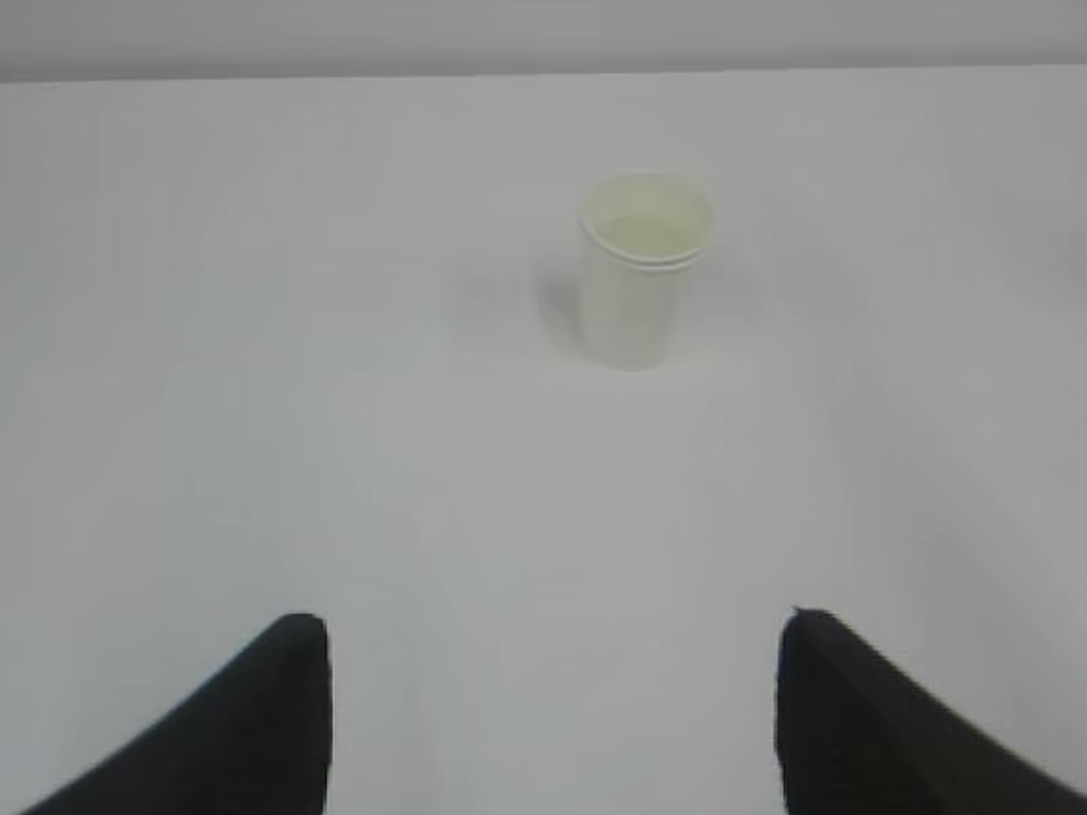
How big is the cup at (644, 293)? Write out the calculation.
True span ≈ 10.5 cm
Edge pixels: (643, 369), (648, 173)
Span in the image = sqrt((648 - 643)^2 + (369 - 173)^2) = 196 px
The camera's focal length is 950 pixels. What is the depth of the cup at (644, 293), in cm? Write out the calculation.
Distance from the camera = focal length * true span / span in the image = 950 * 10.5 / 196 = 50.9 cm
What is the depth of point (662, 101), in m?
0.714
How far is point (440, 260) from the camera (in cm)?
58.5
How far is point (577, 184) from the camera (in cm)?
64.3
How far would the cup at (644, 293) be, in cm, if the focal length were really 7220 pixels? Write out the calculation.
Distance from the camera = focal length * true span / span in the image = 7220 * 10.5 / 196 = 386.8 cm
